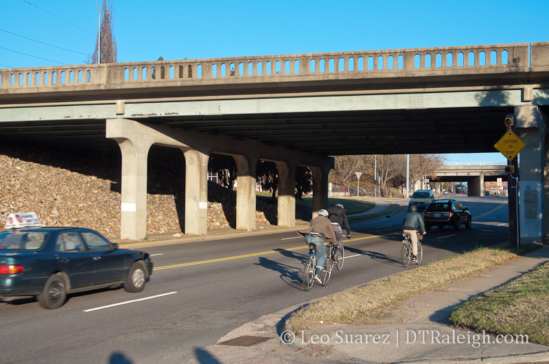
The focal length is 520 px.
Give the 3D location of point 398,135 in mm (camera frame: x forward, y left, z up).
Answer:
(29656, -7069, 2663)

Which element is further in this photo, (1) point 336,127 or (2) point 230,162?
(2) point 230,162

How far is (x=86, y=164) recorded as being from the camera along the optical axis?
3706cm

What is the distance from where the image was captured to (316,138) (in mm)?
31344

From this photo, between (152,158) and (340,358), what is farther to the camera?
(152,158)

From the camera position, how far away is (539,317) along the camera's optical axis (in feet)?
23.3

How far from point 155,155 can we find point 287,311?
32192mm

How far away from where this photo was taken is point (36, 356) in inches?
258

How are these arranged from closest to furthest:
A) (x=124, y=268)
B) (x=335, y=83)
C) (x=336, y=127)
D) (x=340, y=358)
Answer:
(x=340, y=358)
(x=124, y=268)
(x=335, y=83)
(x=336, y=127)

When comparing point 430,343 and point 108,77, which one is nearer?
point 430,343

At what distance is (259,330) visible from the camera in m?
7.93

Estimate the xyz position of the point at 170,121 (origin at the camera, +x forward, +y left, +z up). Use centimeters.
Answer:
(2511, 502, 292)

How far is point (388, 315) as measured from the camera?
8.23m

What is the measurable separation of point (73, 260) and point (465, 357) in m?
7.19

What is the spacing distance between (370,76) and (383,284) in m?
11.3

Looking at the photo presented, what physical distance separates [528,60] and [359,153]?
65.4 ft

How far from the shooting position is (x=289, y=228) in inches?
1378

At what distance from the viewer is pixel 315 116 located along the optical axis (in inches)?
918

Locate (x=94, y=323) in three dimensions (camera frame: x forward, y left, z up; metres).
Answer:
(8.34, 2.89, -2.28)

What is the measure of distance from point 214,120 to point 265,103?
3659 millimetres

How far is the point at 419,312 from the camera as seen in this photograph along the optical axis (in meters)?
8.47

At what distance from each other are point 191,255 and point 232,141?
1275 centimetres

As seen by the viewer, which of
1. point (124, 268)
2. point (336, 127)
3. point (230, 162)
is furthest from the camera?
point (230, 162)
